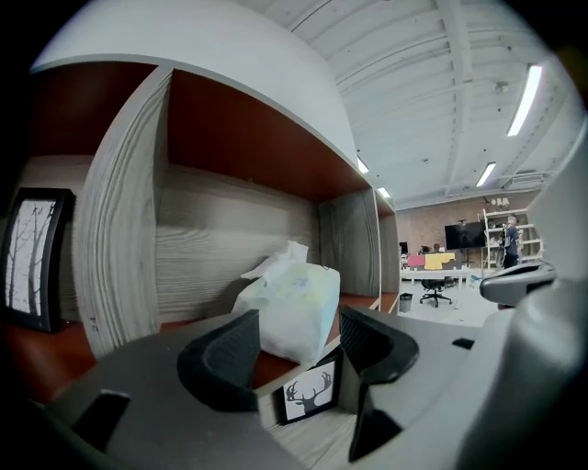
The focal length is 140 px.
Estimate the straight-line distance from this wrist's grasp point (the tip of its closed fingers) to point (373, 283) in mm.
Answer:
173

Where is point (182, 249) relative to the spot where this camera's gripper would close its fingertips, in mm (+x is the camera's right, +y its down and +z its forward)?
(-145, -40, 28)

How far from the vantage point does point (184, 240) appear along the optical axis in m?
0.141

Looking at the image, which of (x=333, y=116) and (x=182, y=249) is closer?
(x=182, y=249)

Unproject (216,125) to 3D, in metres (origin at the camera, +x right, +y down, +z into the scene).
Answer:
(-0.073, -0.103, 0.095)

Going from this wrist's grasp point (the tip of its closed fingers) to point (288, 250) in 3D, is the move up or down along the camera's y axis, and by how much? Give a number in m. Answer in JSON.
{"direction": "up", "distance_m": 0.036}

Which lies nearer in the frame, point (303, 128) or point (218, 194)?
point (303, 128)

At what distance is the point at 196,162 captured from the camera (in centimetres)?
14.1

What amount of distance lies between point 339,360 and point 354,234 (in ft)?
0.923

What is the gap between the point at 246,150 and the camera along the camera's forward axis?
0.136 metres

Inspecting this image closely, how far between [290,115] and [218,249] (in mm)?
174

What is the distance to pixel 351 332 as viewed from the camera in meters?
0.072

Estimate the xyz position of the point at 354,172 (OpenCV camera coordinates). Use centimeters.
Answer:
(8.6, -9.8, 18.7)

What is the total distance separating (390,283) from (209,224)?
515 mm

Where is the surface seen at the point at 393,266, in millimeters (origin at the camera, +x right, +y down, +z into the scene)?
(317, 95, 396)

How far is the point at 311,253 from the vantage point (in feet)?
0.961

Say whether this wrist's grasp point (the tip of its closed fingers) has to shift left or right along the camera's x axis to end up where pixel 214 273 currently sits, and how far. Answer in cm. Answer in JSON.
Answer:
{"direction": "left", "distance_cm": 11.5}

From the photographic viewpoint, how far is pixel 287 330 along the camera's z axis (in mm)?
90

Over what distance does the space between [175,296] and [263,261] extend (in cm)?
12.9

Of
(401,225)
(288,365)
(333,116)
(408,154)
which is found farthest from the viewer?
(401,225)

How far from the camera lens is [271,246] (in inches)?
8.94

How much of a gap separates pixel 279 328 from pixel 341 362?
0.941 ft

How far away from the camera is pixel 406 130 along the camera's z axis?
1.468 metres

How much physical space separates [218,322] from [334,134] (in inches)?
24.88

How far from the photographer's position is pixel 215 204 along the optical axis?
0.558 ft

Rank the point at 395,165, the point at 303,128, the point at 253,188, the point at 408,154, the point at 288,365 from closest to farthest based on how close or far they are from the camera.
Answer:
the point at 288,365, the point at 303,128, the point at 253,188, the point at 408,154, the point at 395,165

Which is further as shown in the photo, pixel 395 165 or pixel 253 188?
pixel 395 165
